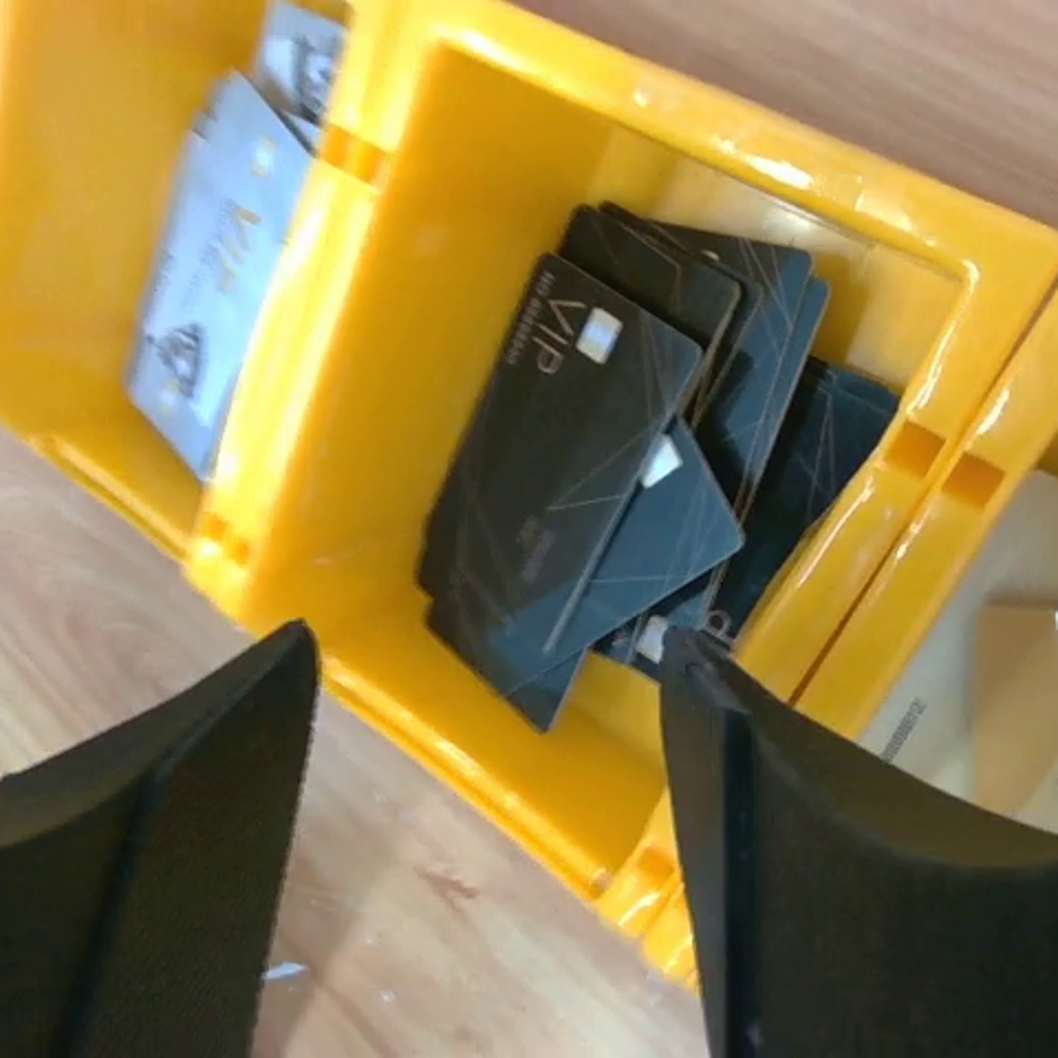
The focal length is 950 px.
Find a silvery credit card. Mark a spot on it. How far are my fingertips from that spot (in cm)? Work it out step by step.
Where the fingertips would meet: at (489, 648), depth ~ 14.9 cm
Silvery credit card: at (245, 159), depth ~ 25.8 cm
Forward = object depth - fingertip depth = 25.8 - 14.9 = 10.9 cm
Right of the fingertips ~ -7.1 cm
Down from the fingertips ~ -11.9 cm
Straight-line distance = sqrt(forward**2 + right**2 + down**2) = sqrt(10.9**2 + (-7.1)**2 + (-11.9)**2) = 17.6 cm
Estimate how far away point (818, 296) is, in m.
0.200
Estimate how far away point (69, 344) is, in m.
0.287
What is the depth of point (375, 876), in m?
0.319
